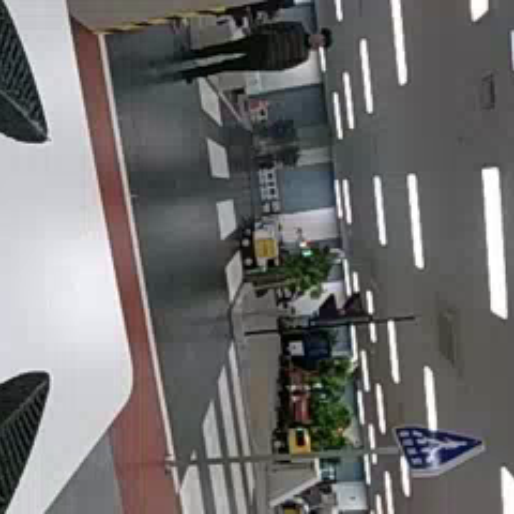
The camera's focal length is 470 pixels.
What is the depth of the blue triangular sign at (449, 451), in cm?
263.4
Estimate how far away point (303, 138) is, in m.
11.46
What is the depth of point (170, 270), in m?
3.94
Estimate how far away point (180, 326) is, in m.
4.05
